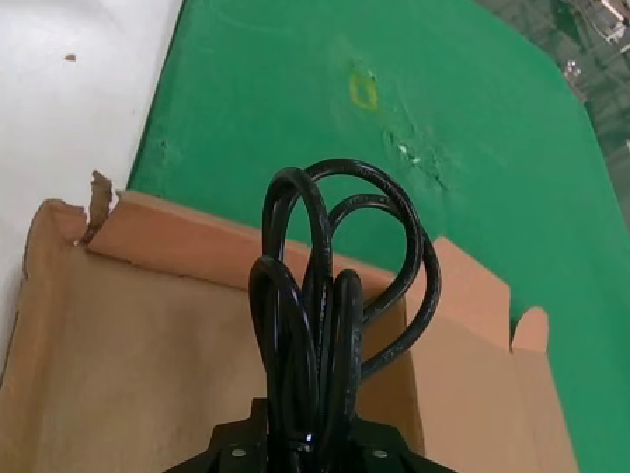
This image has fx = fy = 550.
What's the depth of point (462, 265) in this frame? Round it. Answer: 16 inches.
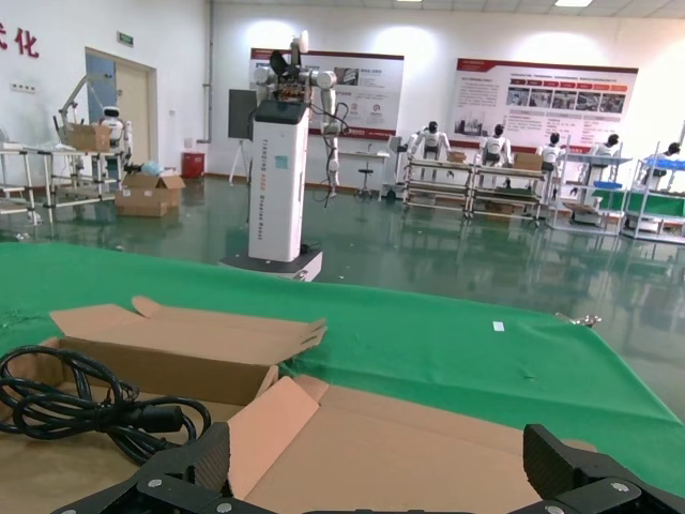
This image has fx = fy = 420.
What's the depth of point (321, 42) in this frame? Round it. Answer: 248 inches.
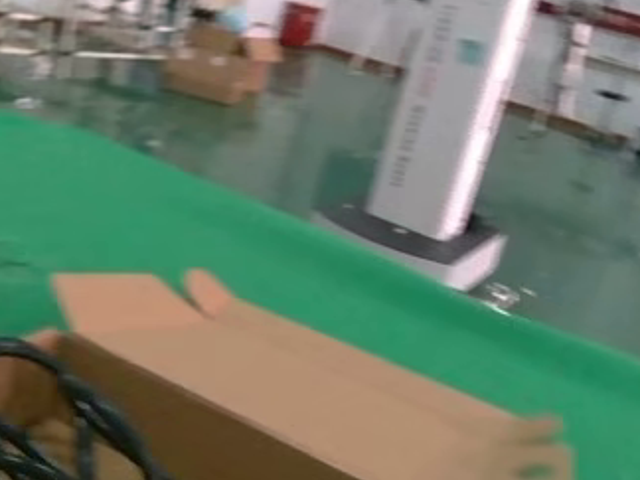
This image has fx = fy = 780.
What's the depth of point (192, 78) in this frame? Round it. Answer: 208 inches.
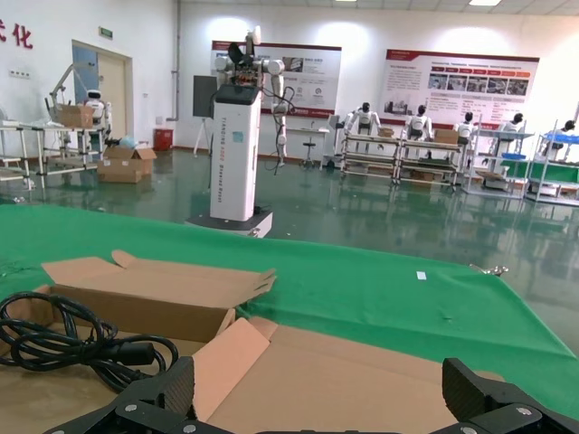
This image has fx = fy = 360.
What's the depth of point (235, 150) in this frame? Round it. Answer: 98 inches.
